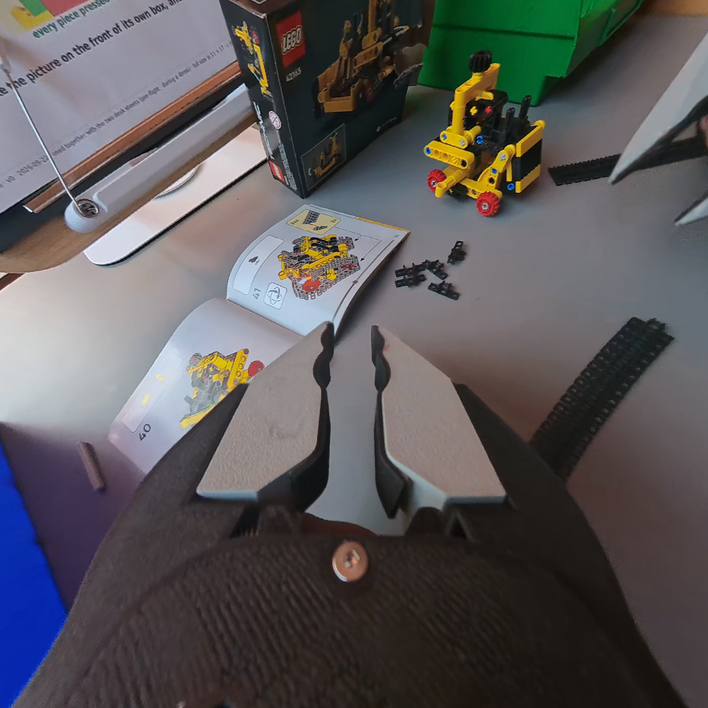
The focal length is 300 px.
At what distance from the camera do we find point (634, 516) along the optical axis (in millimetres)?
132

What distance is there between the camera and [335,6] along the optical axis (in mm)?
189

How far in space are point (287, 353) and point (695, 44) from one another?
0.491 m

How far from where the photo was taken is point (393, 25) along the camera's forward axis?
8.98 inches

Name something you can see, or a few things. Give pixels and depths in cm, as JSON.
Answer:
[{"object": "grey table", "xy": [536, 268], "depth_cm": 20.0}, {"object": "small brown rod", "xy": [92, 465], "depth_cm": 18.3}, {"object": "green box", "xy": [517, 38], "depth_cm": 25.0}, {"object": "open instruction booklet", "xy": [306, 276], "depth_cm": 20.9}, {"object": "monitor stand", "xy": [151, 215], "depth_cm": 29.9}, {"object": "Lego box", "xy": [325, 96], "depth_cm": 22.5}]

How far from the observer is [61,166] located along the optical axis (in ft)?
0.623

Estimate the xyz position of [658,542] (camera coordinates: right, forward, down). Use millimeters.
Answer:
(130, 126, 80)

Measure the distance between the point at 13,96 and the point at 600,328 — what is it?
0.368 meters

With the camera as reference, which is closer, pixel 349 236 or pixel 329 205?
pixel 349 236

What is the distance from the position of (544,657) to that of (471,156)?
0.252 m

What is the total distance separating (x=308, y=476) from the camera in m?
0.070

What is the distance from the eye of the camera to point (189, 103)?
0.220 m

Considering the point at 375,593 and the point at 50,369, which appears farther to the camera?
the point at 50,369

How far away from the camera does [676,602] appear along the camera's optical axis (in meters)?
0.117

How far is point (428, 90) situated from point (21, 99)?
346mm

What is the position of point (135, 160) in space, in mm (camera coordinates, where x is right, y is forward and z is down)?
(-149, 203, -132)

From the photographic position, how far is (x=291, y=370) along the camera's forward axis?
10.0cm

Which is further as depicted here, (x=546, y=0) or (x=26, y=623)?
(x=546, y=0)
